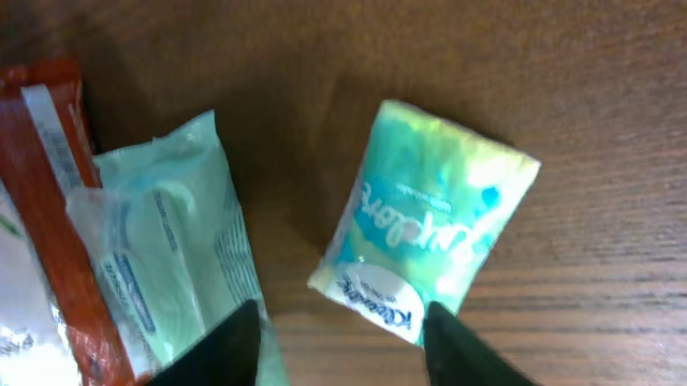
**Question:** If you subtract the horizontal image position of the teal packet at (444, 181) from that of the small pale green plastic packet at (158, 224), measured from the left edge, is the result positive? Format: JSON
**Answer:** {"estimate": "no"}

**Question:** If the teal packet at (444, 181) and the small pale green plastic packet at (158, 224) traded places in a tray, with the small pale green plastic packet at (158, 224) moving to where the teal packet at (444, 181) is, which way in the image would the small pale green plastic packet at (158, 224) move, left or right? Format: JSON
**Answer:** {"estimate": "right"}

